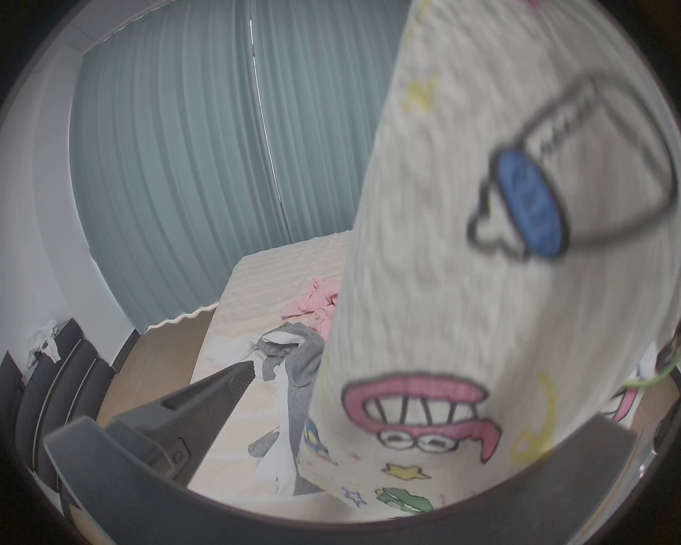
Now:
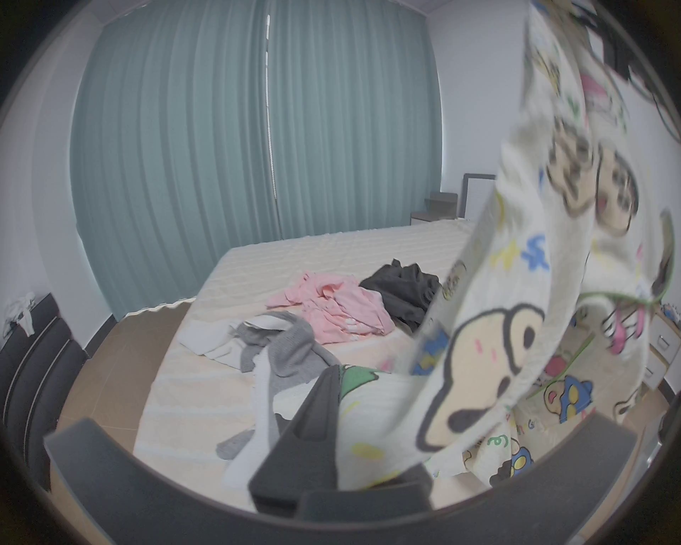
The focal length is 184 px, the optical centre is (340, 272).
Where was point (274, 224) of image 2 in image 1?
[282, 229]
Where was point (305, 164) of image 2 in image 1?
[306, 166]
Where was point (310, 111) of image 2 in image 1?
[305, 112]
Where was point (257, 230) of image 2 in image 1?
[266, 237]
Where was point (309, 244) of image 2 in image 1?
[317, 247]
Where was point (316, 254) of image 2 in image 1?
[324, 257]
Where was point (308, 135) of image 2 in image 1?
[305, 136]
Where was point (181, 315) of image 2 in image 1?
[203, 328]
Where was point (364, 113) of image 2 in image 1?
[359, 106]
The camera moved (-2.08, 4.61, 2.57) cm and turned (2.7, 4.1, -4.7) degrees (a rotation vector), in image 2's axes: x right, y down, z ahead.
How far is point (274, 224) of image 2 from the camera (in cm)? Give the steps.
Same point in image 1: (282, 229)
Lens distortion: small
Without the rotation = (282, 229) rotated by (-2.7, -4.1, 4.7) degrees = (271, 232)
Parallax in y = 232 - 224 = 8 px, too small to triangulate
Depth by eye ≈ 125.2 cm
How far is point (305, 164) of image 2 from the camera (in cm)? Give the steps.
Same point in image 1: (306, 166)
Lens distortion: too large to triangulate
Depth by eye ≈ 119.4 cm
